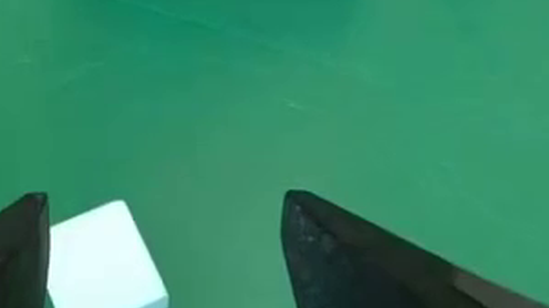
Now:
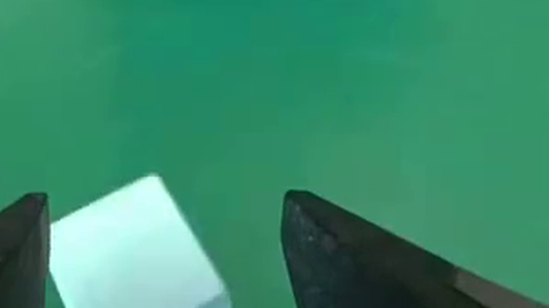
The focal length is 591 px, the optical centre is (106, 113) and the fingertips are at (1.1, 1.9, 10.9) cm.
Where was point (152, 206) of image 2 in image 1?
[116, 222]
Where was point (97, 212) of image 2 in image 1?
[76, 224]
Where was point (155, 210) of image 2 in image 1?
[122, 230]
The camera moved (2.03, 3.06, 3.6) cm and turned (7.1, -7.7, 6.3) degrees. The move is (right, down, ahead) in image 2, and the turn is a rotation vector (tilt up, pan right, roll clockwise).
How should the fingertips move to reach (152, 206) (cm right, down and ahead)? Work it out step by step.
In image 1: (116, 222)
Lens distortion: small
Corrected for the turn = (116, 222) rotated by (-7.1, 7.7, -6.3) degrees = (214, 295)
Shift in y = 295 − 206 = 89 px
Pixels from centre = 295 − 113 = 182 px
Depth = (focal length × move down − pixels from centre × move ahead) ÷ shift = (591 × 3.06 − 182 × 3.6) ÷ 89 = (1808.46 − 655.2) ÷ 89 = 1153.26 ÷ 89 = 13.0 cm
Right of the camera = (x − centre x) × depth ÷ focal length = (152 − 106) × 13.0 ÷ 591 = 1.0 cm
Down from the camera = (y − centre y) × depth ÷ focal length = (206 − 113) × 13.0 ÷ 591 = 2.0 cm
From the fingertips = (right, down, depth) − fingertips = (1.0, 2.0, 13.0) − (1.1, 1.9, 10.9) = (-0.1, 0.1, 2.1) cm
Would the fingertips close on that exact spot? no
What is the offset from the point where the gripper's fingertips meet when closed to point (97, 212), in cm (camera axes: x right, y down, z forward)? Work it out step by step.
In image 1: (76, 224)
Lens distortion: small
Corrected for the turn = (76, 224) rotated by (-7.1, 7.7, -6.3) degrees = (173, 301)
Shift in y = 301 − 212 = 89 px
Pixels from centre = 301 − 113 = 188 px
Depth = (focal length × move down − pixels from centre × move ahead) ÷ shift = (591 × 3.06 − 188 × 3.6) ÷ 89 = (1808.46 − 676.8) ÷ 89 = 1131.66 ÷ 89 = 12.7 cm
Right of the camera = (x − centre x) × depth ÷ focal length = (97 − 106) × 12.7 ÷ 591 = -0.2 cm
Down from the camera = (y − centre y) × depth ÷ focal length = (212 − 113) × 12.7 ÷ 591 = 2.1 cm
From the fingertips = (right, down, depth) − fingertips = (-0.2, 2.1, 12.7) − (1.1, 1.9, 10.9) = (-1.3, 0.2, 1.8) cm
Would the fingertips close on that exact spot? no
